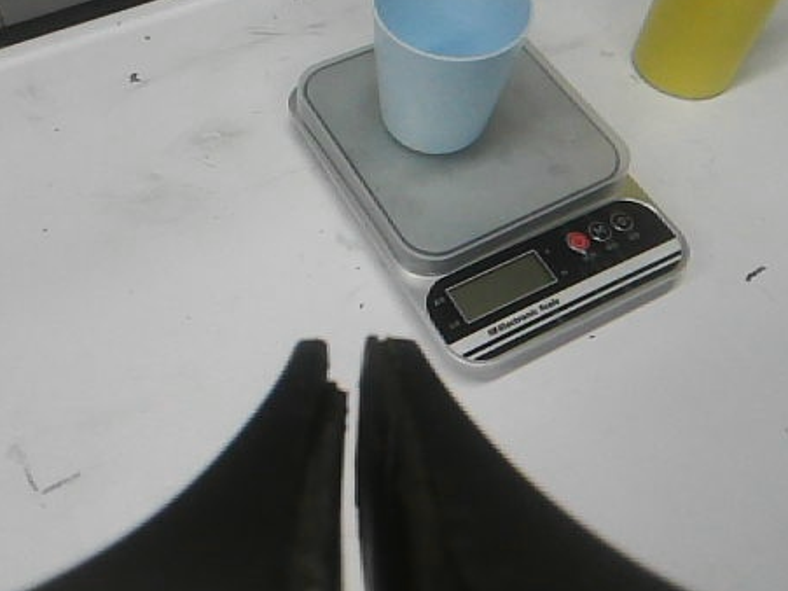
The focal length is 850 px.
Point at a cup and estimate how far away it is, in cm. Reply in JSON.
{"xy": [451, 7], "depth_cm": 43.5}
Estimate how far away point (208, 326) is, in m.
0.427
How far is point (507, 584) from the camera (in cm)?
6.4
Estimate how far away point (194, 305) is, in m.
0.434
